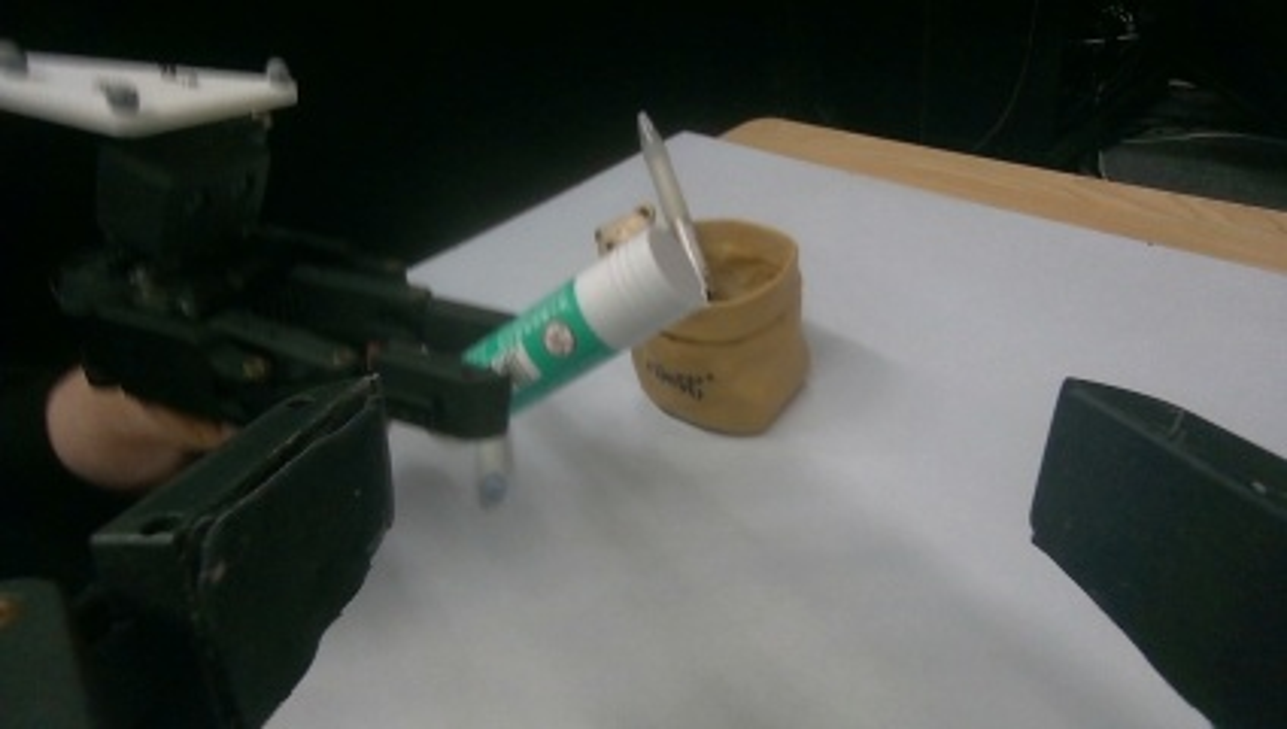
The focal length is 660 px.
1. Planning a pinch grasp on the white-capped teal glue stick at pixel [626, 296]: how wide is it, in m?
approx. 0.022 m
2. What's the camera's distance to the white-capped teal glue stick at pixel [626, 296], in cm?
approx. 16.9 cm
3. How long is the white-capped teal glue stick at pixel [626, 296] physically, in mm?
approx. 63 mm
